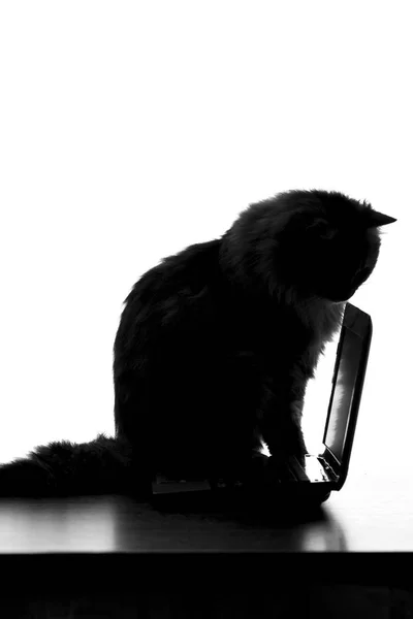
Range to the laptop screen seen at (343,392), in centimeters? 148.6 cm
